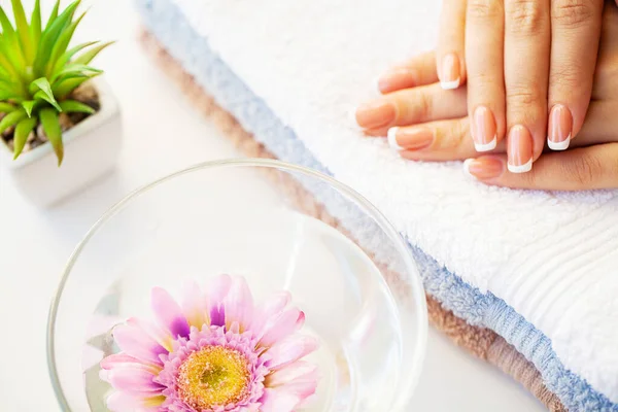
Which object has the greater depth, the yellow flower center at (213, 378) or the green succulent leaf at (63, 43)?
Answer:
green succulent leaf
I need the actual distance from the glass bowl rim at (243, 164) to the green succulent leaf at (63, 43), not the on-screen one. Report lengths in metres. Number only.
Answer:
0.102
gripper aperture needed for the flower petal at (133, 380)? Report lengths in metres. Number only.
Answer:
0.009
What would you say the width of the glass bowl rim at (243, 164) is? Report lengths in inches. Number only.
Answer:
4.9
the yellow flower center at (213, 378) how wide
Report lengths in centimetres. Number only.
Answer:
2.6
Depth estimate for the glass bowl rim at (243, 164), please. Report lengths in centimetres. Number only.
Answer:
40.3
